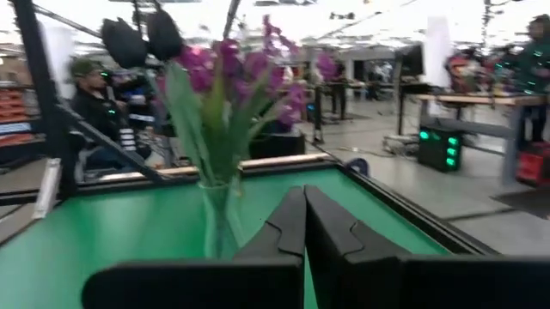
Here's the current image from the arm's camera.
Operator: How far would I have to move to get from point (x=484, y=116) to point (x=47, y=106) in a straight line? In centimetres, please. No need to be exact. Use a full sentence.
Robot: The real-world distance between point (x=484, y=116) and point (x=47, y=106) is approximately 405 cm.
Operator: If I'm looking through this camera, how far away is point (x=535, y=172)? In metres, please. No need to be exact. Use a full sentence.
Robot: The estimated depth of point (x=535, y=172) from the camera is 2.56 m.
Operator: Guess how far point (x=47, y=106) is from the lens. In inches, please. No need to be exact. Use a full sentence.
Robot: Point (x=47, y=106) sits 26 in from the camera.
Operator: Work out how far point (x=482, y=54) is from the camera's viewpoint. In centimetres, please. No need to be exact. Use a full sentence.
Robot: From where the picture was taken, point (x=482, y=54) is about 304 cm away.
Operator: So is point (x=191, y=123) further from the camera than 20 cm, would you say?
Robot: Yes.
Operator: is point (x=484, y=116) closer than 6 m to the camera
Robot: Yes.
